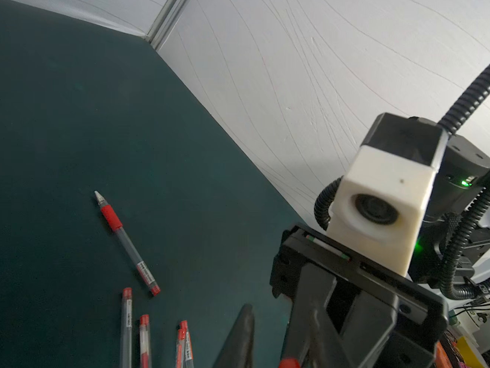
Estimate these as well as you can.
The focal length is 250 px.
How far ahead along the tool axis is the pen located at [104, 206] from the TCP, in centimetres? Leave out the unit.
18.4
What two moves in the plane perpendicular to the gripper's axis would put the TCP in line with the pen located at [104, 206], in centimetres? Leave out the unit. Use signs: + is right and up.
[-20.6, -7.3]
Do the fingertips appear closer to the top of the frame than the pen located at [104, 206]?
no
